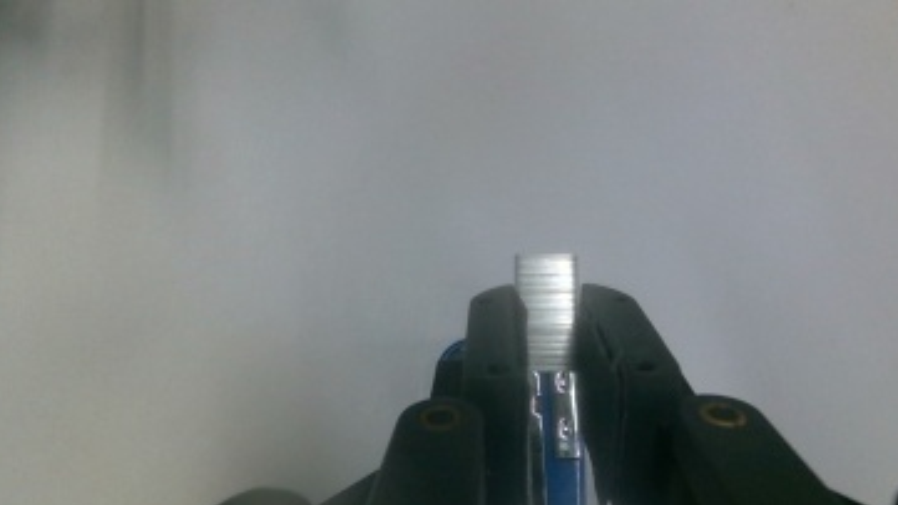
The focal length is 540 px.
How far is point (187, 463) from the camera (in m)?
0.220
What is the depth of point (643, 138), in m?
0.250
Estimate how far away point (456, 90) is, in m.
0.264
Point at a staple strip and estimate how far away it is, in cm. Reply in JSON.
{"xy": [546, 299], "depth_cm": 10.5}
